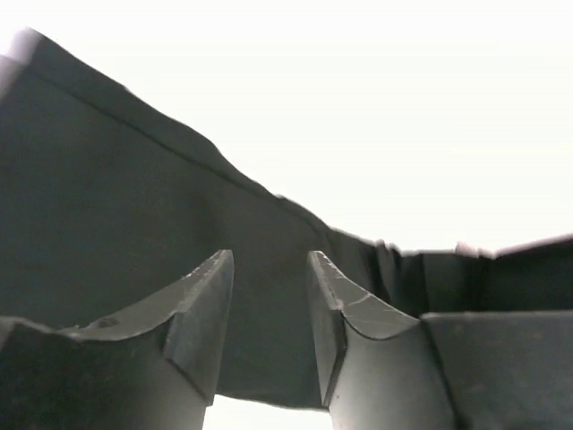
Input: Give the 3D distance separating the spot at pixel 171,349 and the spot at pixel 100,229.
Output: 0.230 metres
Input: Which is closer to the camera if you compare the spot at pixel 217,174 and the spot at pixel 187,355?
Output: the spot at pixel 187,355
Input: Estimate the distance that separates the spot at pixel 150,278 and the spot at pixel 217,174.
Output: 0.107 metres
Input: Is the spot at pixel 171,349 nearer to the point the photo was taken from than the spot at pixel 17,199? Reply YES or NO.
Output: YES
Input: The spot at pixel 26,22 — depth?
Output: 0.278 metres
